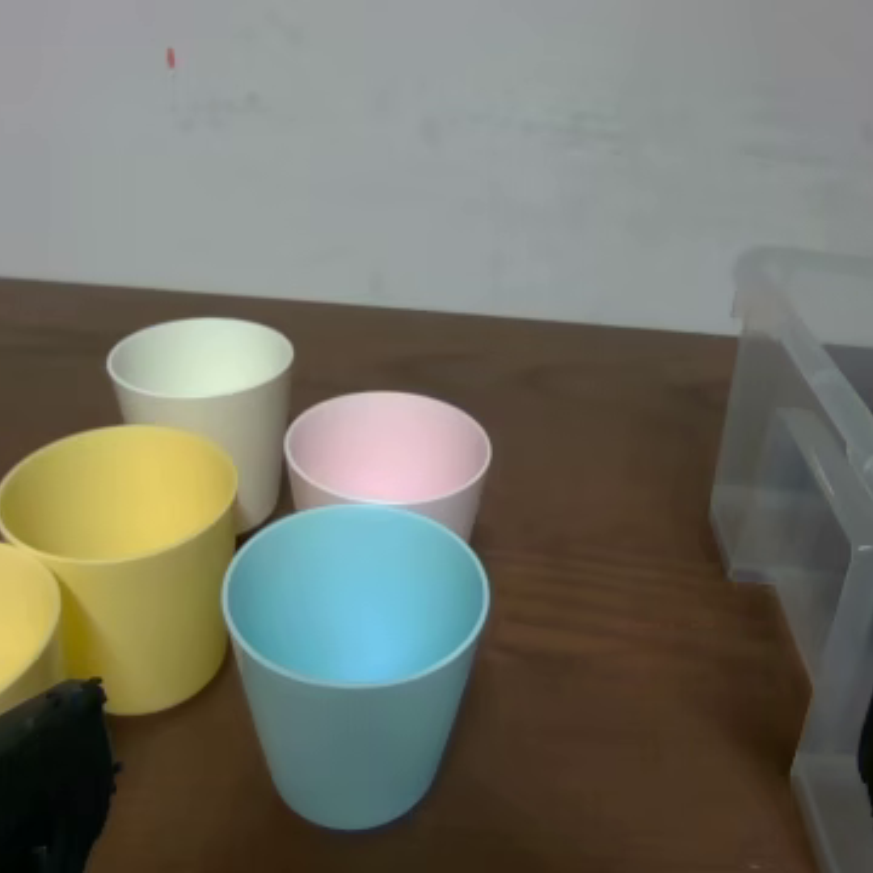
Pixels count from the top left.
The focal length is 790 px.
> Relative to the yellow cup seen at (112, 505), is the gripper on the right?
yes
> How should the yellow cup seen at (112, 505) be displaced, using the camera's left/right, up/down and forward/back directions, so that it sits where the pink cup seen at (381, 447) is?
right by 0.098 metres, up by 0.022 metres, forward by 0.038 metres
> Keeping the camera still, which direction would the container seen at (862, 306) have to move to be centred left-to-right in the image? Answer left or right.
left
